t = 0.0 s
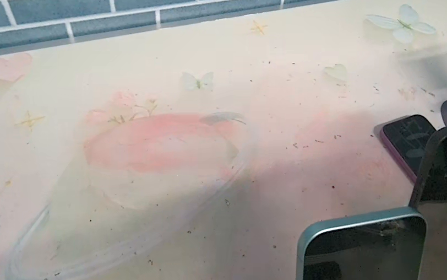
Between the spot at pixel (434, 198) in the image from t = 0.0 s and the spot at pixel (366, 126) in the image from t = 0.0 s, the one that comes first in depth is the spot at pixel (434, 198) in the image from t = 0.0 s.
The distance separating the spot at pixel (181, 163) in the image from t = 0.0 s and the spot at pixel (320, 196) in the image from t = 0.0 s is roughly 0.156 m.
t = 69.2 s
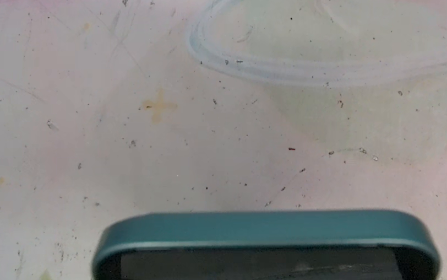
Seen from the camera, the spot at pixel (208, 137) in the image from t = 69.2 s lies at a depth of 0.257 m.
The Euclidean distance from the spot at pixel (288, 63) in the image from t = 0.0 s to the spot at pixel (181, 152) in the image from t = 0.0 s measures 0.206 m.
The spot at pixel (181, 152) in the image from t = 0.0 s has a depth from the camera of 0.421 m.
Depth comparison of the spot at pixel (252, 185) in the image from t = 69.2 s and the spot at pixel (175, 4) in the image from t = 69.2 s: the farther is the spot at pixel (175, 4) in the image from t = 69.2 s.
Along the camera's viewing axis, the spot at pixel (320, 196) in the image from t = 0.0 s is 0.394 m out.
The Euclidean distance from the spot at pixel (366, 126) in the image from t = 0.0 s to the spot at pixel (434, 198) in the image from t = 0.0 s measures 0.233 m.
